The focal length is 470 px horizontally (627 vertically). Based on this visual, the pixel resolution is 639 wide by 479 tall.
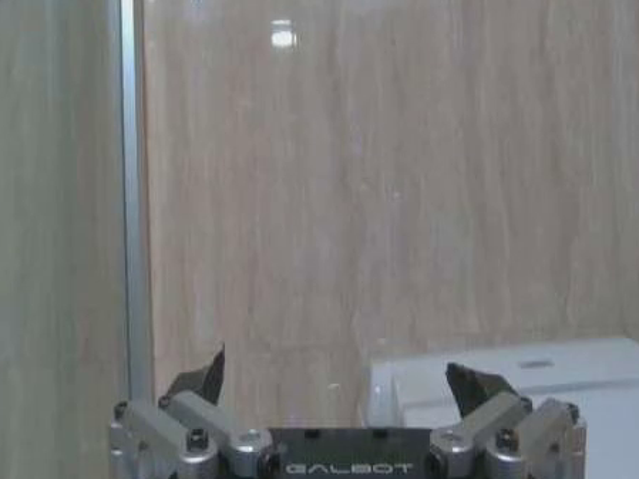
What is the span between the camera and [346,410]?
727mm

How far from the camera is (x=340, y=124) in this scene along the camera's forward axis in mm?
770

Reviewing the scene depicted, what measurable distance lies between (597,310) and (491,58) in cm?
36.6

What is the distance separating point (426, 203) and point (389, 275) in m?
0.107

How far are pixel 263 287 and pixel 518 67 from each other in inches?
20.85

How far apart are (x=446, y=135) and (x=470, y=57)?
121 mm

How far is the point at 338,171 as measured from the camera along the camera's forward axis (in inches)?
30.04

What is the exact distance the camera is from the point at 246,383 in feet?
2.410

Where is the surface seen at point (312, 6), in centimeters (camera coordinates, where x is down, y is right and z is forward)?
(-30.1, -1.4, 78.9)

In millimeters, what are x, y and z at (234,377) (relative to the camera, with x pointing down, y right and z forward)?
(164, -138, 737)

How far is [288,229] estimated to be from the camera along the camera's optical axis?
756 mm

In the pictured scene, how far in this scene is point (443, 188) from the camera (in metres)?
0.758

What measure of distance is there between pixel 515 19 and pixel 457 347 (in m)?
0.445

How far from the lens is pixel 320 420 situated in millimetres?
725

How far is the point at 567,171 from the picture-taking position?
2.577 feet

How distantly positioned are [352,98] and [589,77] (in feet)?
1.374

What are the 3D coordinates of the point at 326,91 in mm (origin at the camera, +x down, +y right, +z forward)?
(-187, 10, 776)

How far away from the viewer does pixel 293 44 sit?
0.784 meters
